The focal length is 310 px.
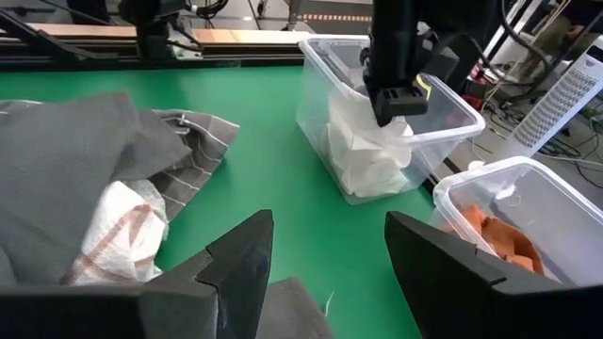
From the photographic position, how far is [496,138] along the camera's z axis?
2.443 metres

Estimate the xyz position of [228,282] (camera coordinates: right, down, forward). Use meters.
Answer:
(-0.016, 0.023, 0.062)

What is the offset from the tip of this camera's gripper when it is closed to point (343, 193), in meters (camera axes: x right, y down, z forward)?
(0.046, 0.016, 0.348)

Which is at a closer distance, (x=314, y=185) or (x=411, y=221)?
(x=411, y=221)

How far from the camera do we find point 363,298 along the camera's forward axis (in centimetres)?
35.7

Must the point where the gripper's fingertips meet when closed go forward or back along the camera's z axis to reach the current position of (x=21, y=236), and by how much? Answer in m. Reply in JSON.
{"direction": "forward", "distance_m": 0.099}

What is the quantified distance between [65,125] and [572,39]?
3.652 m

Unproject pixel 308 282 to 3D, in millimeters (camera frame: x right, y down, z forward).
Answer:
(4, 130, 355)

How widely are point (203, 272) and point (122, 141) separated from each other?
10.25 inches

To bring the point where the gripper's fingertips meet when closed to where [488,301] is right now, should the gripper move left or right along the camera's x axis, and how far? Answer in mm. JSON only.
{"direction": "right", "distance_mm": 25}

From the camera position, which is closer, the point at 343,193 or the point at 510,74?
the point at 343,193

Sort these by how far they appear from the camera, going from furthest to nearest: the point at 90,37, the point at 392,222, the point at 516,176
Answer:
the point at 90,37 → the point at 516,176 → the point at 392,222

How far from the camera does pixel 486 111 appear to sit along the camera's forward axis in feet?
8.987

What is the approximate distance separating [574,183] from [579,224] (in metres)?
2.555

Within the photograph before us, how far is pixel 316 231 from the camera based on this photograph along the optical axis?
1.335ft

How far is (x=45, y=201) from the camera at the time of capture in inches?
8.72

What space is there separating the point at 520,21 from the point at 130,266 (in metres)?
4.019

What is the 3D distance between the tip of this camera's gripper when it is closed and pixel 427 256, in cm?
3.6

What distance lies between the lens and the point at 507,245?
37.1 cm

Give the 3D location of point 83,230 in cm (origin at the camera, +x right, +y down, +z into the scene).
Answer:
(-16.4, 4.4, 22.3)

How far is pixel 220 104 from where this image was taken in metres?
0.546

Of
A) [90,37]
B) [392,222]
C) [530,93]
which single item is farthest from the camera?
[530,93]

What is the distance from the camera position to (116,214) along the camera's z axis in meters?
0.237

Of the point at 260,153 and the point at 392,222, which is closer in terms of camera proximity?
the point at 392,222

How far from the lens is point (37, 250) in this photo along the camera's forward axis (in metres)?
0.209

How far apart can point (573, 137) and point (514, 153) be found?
1405 mm

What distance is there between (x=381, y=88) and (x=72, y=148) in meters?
0.319
